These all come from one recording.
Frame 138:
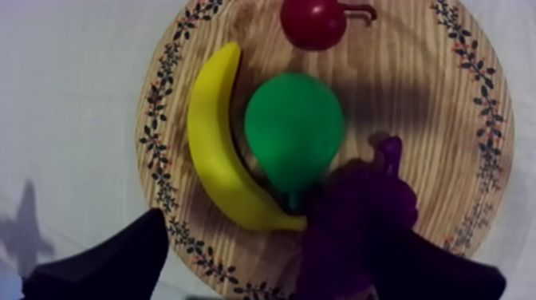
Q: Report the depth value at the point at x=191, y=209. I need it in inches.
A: 10.0 inches
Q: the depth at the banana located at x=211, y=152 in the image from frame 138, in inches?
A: 8.3 inches
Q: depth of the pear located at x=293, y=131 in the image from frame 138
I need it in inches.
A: 7.5 inches
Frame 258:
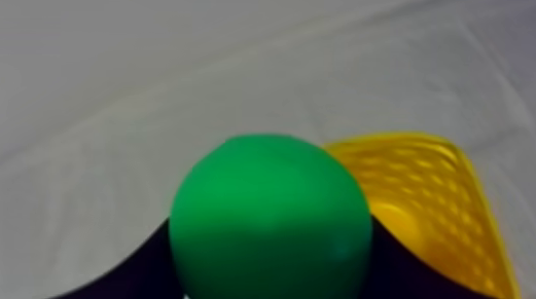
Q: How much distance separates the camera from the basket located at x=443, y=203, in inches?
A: 12.2 inches
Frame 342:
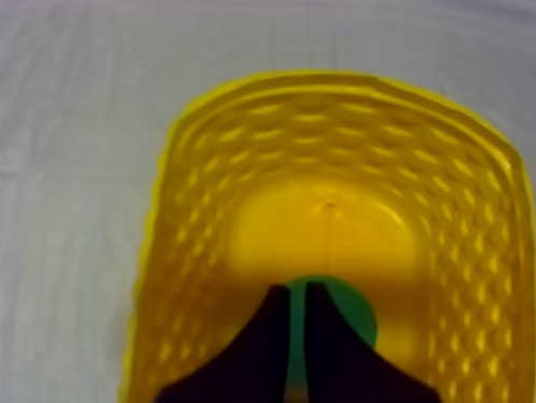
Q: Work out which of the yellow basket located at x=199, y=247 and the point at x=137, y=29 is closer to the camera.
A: the yellow basket located at x=199, y=247
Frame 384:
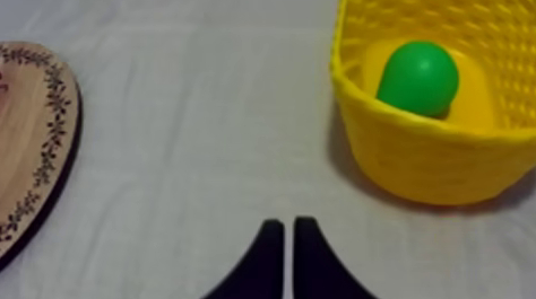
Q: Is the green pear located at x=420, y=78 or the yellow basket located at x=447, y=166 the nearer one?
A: the yellow basket
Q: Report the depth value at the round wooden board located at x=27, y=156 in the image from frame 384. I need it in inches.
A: 13.5 inches
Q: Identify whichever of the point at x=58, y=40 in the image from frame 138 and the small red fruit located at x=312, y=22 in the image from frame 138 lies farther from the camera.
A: the point at x=58, y=40 in the image from frame 138
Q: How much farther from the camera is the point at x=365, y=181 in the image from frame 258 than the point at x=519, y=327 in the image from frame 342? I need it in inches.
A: 6.8 inches
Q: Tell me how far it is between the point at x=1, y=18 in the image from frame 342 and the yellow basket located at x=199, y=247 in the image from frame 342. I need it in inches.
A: 13.8 inches
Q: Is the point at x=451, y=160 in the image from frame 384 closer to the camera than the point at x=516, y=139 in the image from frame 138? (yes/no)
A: no
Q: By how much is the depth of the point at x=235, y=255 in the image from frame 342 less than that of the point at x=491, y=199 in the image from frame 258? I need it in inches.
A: 3.6 inches
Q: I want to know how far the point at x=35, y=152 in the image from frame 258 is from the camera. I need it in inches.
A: 18.7 inches
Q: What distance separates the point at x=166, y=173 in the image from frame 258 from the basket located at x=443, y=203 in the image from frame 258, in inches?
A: 11.2 inches
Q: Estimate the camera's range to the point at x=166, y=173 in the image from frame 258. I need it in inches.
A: 16.9 inches
